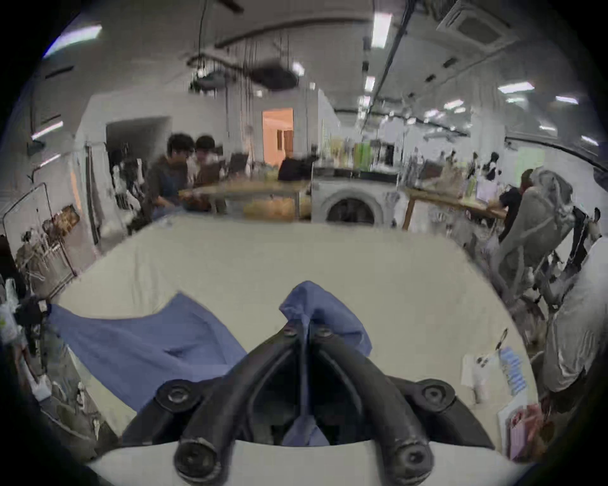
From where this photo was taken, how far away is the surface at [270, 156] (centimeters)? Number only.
581.5
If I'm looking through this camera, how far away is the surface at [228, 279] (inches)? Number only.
22.3
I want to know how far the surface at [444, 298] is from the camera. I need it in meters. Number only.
0.451
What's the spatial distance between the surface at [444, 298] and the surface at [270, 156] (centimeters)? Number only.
648.0
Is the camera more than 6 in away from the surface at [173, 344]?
yes
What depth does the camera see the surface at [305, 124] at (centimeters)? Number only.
505.3
